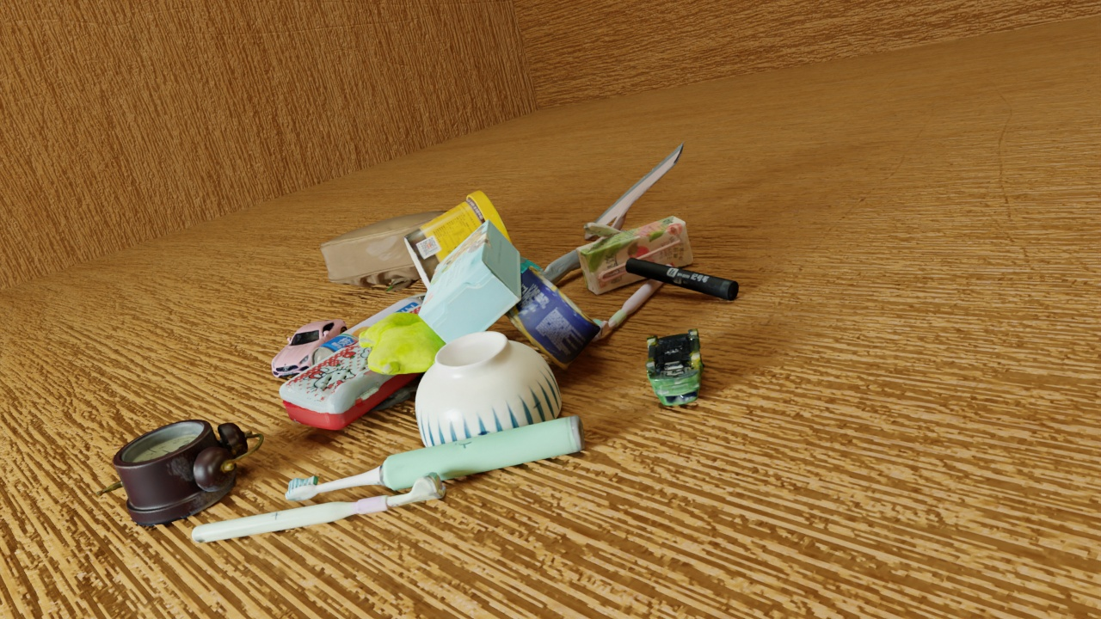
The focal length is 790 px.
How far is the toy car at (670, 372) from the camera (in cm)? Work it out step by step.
Opposite edges: (674, 334), (674, 406)
Actual size: about 5.6 cm
Size in the image = 406 - 334 = 72 px
Depth = focal length * actual size / size in the image = 790 * 5.6 / 72 = 61.4 cm
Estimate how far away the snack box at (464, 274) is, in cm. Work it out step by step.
Opposite edges: (430, 327), (515, 247)
Actual size: about 10.9 cm
Size in the image = sqrt((515 - 430)^2 + (327 - 247)^2) = 117 px
Depth = focal length * actual size / size in the image = 790 * 10.9 / 117 = 73.6 cm
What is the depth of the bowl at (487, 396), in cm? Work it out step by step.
Opposite edges: (415, 412), (556, 381)
Actual size: about 11.5 cm
Size in the image = sqrt((556 - 415)^2 + (412 - 381)^2) = 144 px
Depth = focal length * actual size / size in the image = 790 * 11.5 / 144 = 63.1 cm
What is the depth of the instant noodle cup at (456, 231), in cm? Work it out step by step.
Opposite edges: (413, 262), (498, 213)
Actual size: about 12.7 cm
Size in the image = sqrt((498 - 413)^2 + (262 - 213)^2) = 98 px
Depth = focal length * actual size / size in the image = 790 * 12.7 / 98 = 102.4 cm
